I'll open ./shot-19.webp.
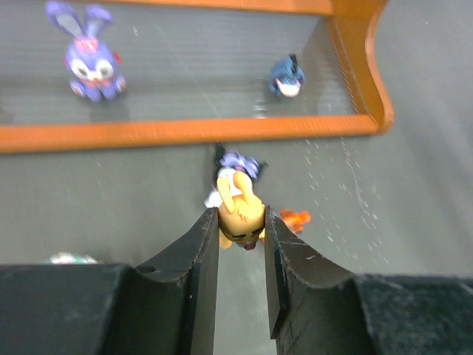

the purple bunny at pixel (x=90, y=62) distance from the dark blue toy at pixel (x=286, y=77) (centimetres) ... 16.5
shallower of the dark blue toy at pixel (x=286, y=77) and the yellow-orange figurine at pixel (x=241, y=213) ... yellow-orange figurine
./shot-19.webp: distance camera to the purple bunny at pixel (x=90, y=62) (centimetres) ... 21.5
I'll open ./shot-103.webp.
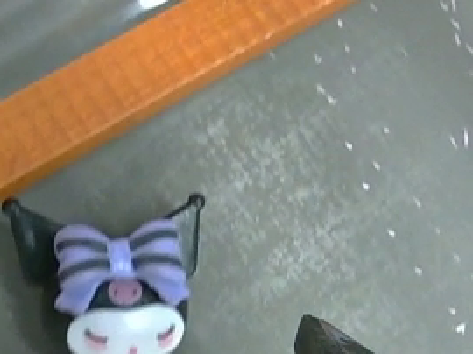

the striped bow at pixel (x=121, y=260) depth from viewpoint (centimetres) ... 15.5
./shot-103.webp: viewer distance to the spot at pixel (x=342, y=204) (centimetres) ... 20.7
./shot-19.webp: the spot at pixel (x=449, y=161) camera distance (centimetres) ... 33.8
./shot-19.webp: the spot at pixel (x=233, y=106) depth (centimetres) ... 29.9
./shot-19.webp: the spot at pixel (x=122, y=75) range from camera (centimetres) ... 28.5
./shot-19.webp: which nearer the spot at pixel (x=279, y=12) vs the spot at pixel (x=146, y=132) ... spot at pixel (x=146, y=132)
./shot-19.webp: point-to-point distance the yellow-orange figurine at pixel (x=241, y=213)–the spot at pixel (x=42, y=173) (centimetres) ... 20.0
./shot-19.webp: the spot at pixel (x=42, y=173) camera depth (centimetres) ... 23.9
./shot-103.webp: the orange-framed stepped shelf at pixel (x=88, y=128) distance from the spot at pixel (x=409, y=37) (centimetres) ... 10.6
